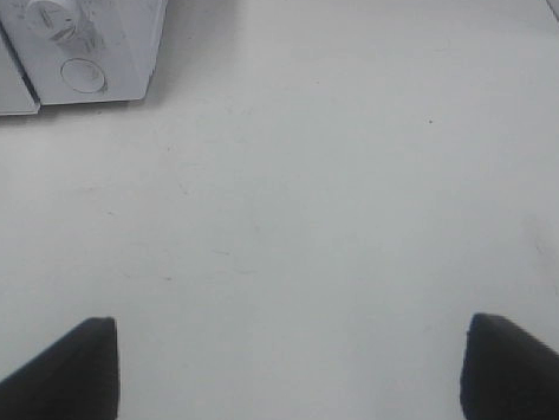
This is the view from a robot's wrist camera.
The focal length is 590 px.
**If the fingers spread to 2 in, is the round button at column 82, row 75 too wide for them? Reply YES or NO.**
NO

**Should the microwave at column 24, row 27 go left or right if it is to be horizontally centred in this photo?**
right

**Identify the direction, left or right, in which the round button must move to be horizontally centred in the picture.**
right

